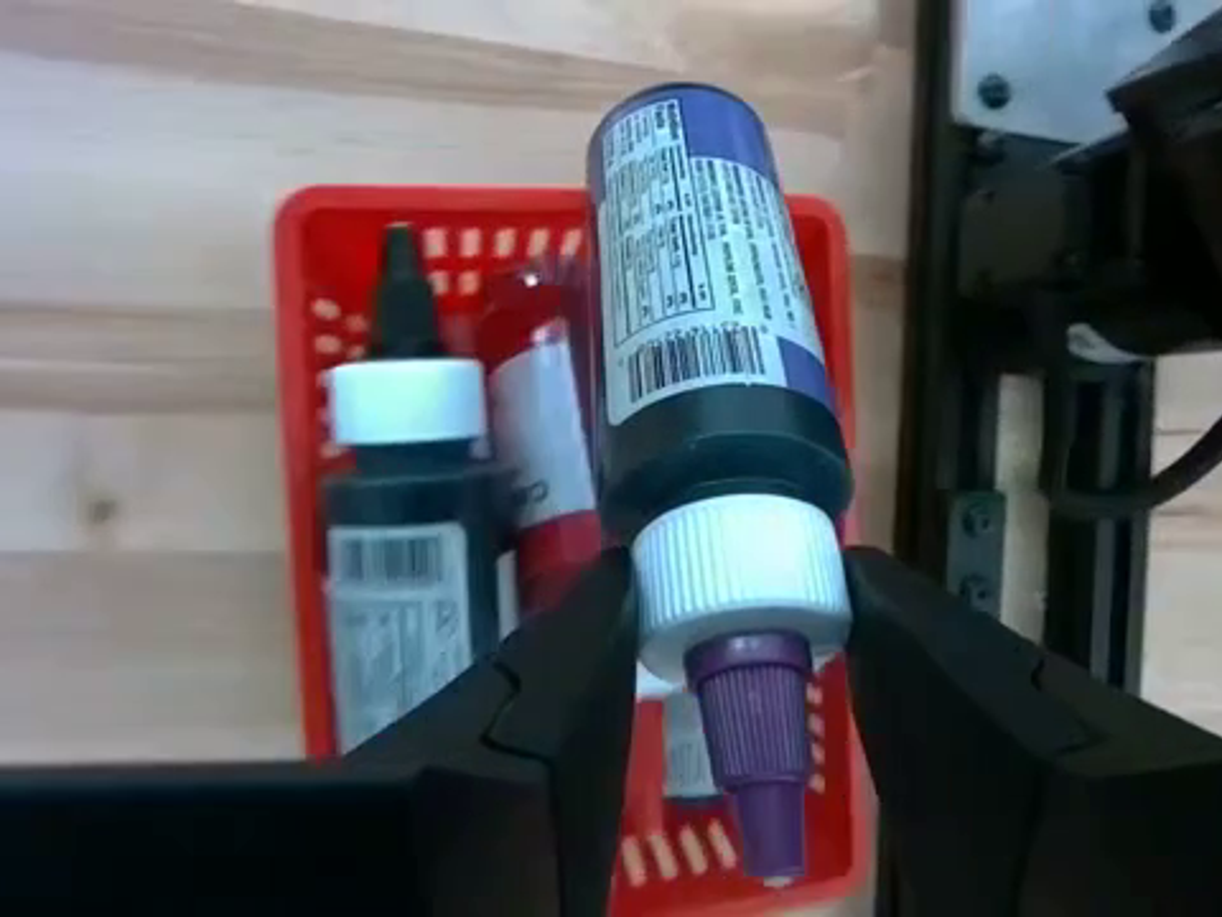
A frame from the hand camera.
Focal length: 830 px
- So which is further, the purple nozzle at (752, 666) or the red basket?
- the red basket
- Does the white cap at (403, 398) stretch wider than 0.03 m?
- no
- Give me the longest visible dimension of the white cap at (403, 398). Answer in m.
- about 0.027 m
